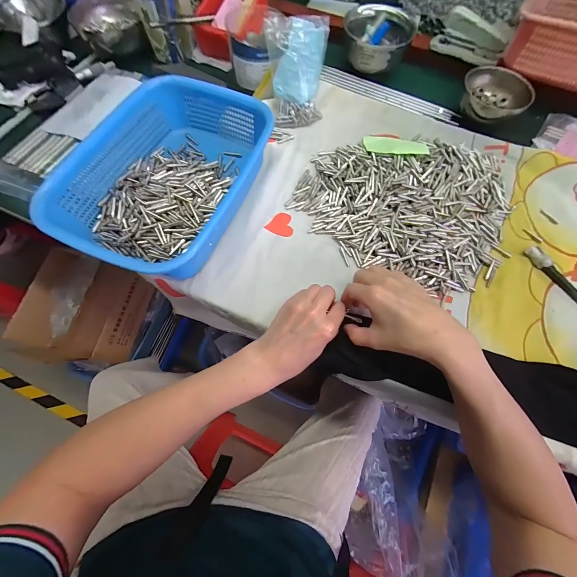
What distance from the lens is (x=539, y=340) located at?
0.304m

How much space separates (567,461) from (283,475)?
389mm

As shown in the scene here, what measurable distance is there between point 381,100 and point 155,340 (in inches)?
37.22

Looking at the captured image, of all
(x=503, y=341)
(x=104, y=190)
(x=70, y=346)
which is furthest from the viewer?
(x=70, y=346)

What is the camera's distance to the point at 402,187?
1.214ft

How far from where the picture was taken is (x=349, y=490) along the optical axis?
0.452m

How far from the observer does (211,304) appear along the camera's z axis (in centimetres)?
32.7

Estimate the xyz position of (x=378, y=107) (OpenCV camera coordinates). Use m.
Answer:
(0.154, -0.310, 0.431)

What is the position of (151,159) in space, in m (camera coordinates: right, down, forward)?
(-0.208, -0.196, 0.385)

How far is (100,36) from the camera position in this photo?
444 mm

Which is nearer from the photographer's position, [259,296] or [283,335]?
[283,335]

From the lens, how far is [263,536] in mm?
346

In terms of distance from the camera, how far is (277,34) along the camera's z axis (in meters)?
0.355

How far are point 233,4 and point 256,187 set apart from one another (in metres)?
0.373

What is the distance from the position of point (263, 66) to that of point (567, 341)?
55.9 centimetres

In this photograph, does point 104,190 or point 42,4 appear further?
point 42,4

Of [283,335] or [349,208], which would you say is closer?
[283,335]

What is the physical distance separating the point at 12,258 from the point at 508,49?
1615 millimetres

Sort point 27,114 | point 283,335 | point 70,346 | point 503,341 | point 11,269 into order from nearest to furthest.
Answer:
point 283,335 → point 503,341 → point 27,114 → point 70,346 → point 11,269

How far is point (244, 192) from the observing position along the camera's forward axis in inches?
14.72

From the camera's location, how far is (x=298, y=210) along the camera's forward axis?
372 millimetres

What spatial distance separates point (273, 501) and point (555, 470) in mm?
373

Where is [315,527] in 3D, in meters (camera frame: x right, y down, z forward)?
(0.042, 0.367, 0.387)
